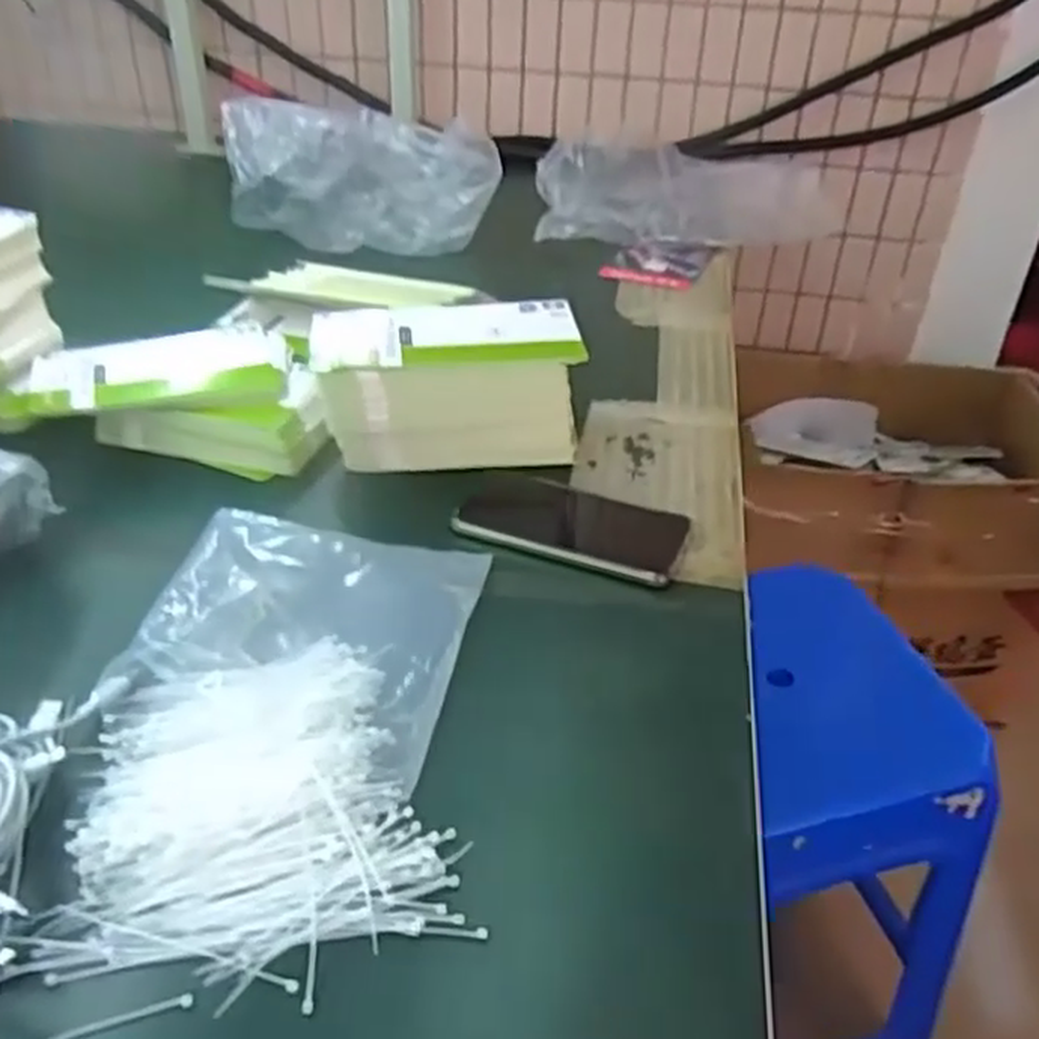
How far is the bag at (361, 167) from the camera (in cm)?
105.8
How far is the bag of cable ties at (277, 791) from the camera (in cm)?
55.0
